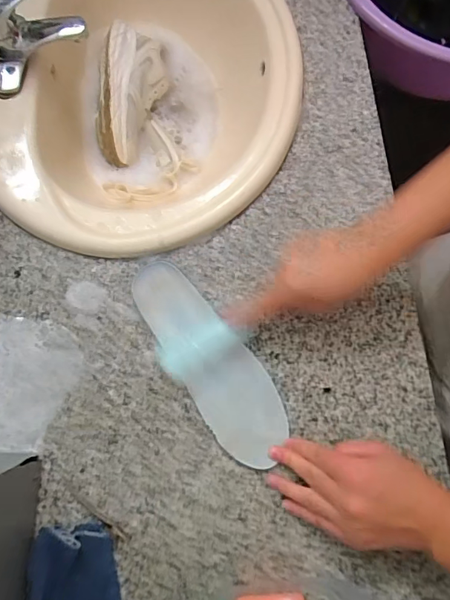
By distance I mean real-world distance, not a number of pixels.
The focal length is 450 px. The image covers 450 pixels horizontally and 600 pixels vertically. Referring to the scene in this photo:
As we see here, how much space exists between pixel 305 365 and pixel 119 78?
468mm

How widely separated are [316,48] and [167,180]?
0.280 meters

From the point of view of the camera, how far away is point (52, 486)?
1.567 feet

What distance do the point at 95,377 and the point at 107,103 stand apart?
37.0cm

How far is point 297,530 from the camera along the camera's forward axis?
0.485m

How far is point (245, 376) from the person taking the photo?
50.1cm

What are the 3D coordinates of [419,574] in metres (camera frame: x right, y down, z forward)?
(0.184, 0.253, 0.487)

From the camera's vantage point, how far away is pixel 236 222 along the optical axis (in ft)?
1.746

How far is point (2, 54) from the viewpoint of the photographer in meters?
0.502

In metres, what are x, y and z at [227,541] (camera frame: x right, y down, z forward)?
(0.001, 0.226, 0.481)

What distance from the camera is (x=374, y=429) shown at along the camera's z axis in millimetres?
505

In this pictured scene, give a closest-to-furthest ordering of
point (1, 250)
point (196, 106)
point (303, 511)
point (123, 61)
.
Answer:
point (303, 511) → point (1, 250) → point (123, 61) → point (196, 106)

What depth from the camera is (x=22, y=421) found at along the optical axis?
48.3cm

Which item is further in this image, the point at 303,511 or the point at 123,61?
the point at 123,61

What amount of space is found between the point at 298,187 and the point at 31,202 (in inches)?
12.64

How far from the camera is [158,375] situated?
0.498 meters

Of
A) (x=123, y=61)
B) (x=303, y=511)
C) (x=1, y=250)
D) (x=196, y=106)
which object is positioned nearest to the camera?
(x=303, y=511)

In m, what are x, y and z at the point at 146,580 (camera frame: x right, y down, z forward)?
(-0.075, 0.255, 0.471)

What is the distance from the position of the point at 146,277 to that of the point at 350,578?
1.151ft

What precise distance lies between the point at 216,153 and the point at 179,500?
1.501 ft

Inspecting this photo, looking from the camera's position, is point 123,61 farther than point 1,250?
Yes

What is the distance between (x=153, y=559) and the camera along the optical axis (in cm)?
47.4

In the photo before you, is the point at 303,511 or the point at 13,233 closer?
the point at 303,511
